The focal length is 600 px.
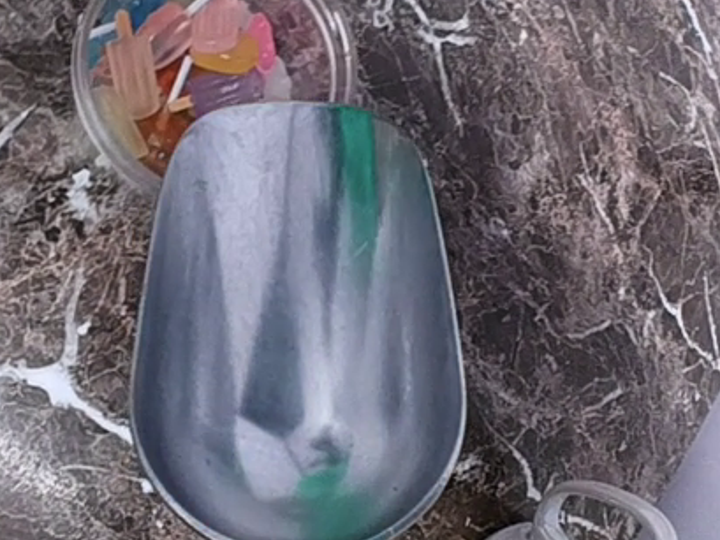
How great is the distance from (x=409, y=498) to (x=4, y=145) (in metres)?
0.17

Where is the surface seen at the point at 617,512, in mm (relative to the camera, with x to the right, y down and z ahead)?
(193, 175, 394)

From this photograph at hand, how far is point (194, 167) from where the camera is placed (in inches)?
4.80

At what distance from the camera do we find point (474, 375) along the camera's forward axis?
29.9 cm

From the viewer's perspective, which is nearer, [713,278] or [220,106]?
[220,106]

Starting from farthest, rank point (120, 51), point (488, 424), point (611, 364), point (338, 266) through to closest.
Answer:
point (611, 364)
point (488, 424)
point (120, 51)
point (338, 266)

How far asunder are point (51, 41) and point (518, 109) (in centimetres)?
22.0

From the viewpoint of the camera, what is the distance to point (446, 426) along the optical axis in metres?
0.11

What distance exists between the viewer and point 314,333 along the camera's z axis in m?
0.11

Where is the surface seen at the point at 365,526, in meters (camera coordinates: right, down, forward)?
(0.002, 0.043, 0.095)

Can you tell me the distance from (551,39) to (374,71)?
120 mm

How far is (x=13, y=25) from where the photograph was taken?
17.6 centimetres

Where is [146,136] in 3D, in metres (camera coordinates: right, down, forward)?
(-0.066, -0.042, 0.177)

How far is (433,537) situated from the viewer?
0.30 metres

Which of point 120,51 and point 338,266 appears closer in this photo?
point 338,266

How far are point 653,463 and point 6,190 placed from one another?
45.3 cm

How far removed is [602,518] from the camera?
1.264ft

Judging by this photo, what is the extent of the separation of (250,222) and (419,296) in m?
0.04

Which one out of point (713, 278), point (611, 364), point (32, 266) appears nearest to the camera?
point (32, 266)

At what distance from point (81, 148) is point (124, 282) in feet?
0.17

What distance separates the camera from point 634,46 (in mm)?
345

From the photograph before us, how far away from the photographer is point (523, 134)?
0.980 ft

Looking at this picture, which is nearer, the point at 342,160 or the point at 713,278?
the point at 342,160
